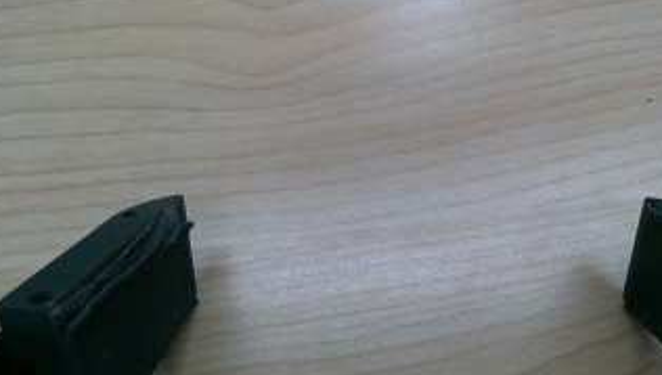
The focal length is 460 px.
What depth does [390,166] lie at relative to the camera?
0.108 m

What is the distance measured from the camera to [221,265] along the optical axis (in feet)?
0.327

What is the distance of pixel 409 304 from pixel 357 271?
0.013 meters

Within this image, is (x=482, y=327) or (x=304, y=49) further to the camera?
(x=304, y=49)

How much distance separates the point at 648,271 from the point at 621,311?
0.015m

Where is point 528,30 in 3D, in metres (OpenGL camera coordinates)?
(0.056, 0.045, -0.127)

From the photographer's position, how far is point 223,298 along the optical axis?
9.6 cm

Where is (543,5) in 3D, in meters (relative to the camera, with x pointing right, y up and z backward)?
(0.063, 0.054, -0.131)

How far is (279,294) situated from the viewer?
9.6cm

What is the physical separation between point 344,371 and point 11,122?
0.104m

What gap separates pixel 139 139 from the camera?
0.116 meters

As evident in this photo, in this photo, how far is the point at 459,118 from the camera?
0.114 meters

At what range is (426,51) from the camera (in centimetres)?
12.5

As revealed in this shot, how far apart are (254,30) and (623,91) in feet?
0.333

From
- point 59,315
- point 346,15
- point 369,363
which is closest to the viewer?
point 59,315

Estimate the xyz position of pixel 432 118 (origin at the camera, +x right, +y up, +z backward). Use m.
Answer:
(0.026, 0.017, -0.114)

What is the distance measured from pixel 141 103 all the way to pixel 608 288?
0.393 feet

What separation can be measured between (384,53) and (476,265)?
6.3 centimetres

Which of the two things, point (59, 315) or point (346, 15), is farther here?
point (346, 15)

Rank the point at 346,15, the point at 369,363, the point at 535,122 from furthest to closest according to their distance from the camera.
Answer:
the point at 346,15 > the point at 535,122 > the point at 369,363

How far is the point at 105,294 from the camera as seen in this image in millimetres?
62

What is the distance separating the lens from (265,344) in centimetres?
9.1

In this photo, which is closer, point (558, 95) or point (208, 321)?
point (208, 321)
